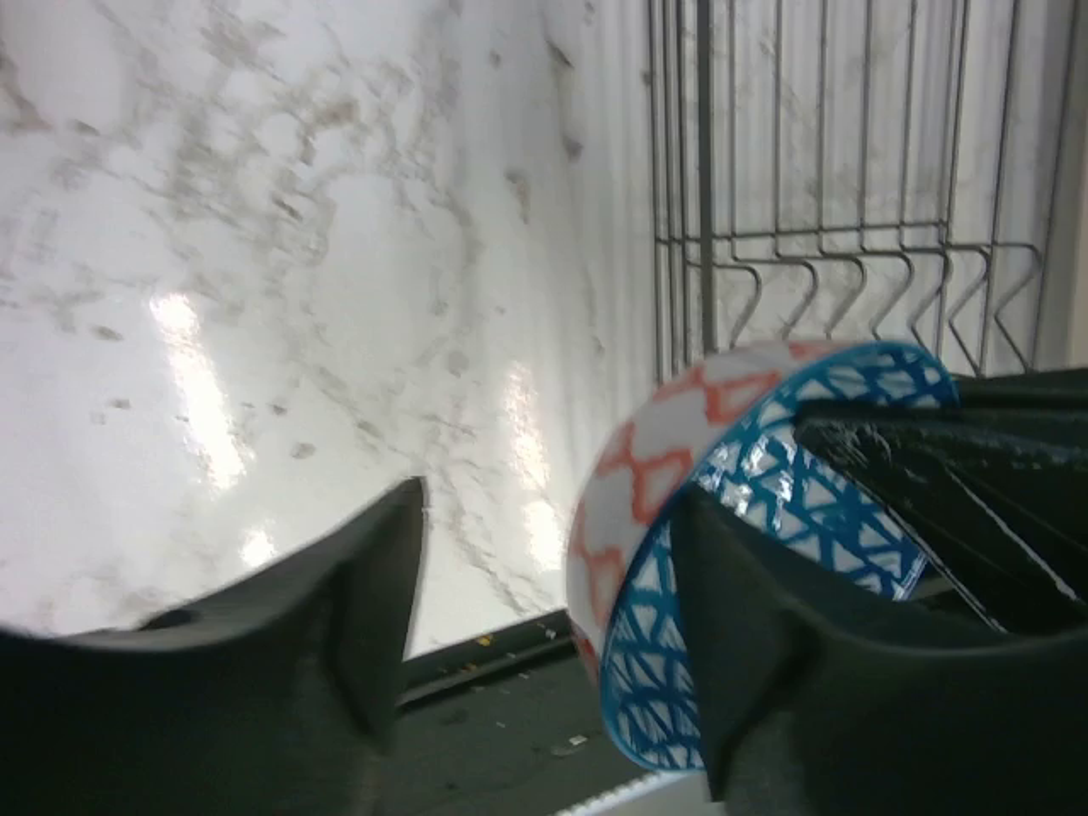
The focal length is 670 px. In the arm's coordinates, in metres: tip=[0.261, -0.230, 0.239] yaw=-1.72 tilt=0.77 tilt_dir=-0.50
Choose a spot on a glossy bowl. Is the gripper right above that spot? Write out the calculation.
Glossy bowl: pixel (716, 425)
Going straight down, the gripper lands at: (418, 380)
Offset right in the image ~ 0.030 m
Offset up in the image ~ 0.017 m (measured parallel to the ground, though from here the point appears below the landing spot)
Image right, in the arm's axes = (cos(yaw), sin(yaw)) = (cos(-1.72), sin(-1.72)) = (-0.149, -0.989)
Image up, in the arm's axes = (-sin(yaw), cos(yaw)) = (0.989, -0.149)
Move = offset right * image right + offset up * image up = 0.030 * (-0.149, -0.989) + 0.017 * (0.989, -0.149) = (0.012, -0.032) m
Goal = tip + move = (0.261, -0.230) + (0.012, -0.032) = (0.273, -0.262) m
Length of the move = sqrt(0.012**2 + (-0.032)**2) = 0.034 m
Lined up (within 0.02 m)? 0.034 >= 0.02, so no
